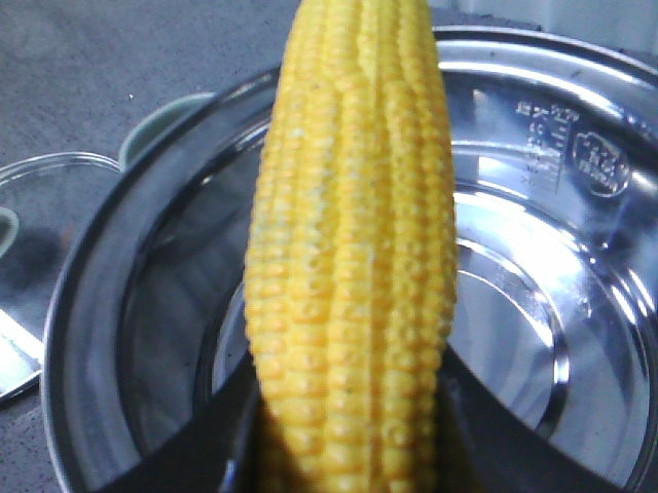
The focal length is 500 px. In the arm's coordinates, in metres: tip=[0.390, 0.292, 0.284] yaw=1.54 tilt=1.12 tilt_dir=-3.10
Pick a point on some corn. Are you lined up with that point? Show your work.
Corn: at (353, 256)
Spot straight below the gripper: (336, 372)
Offset right in the image ≈ 0.011 m
Offset up in the image ≈ -0.003 m
Image right, in the arm's axes = (cos(yaw), sin(yaw)) = (cos(1.54), sin(1.54)) = (0.031, 1.000)
Image up, in the arm's axes = (-sin(yaw), cos(yaw)) = (-1.000, 0.031)
Move = offset right × image right + offset up × image up = 0.011 × (0.031, 1.000) + (-0.003) × (-1.000, 0.031) = (0.003, 0.011) m
Target = tip + move = (0.390, 0.292) + (0.003, 0.011) = (0.393, 0.303) m
Length of the move = √(0.003² + 0.011²) = 0.011 m
Lined up (within 0.02 m)? 0.011 < 0.02, so yes
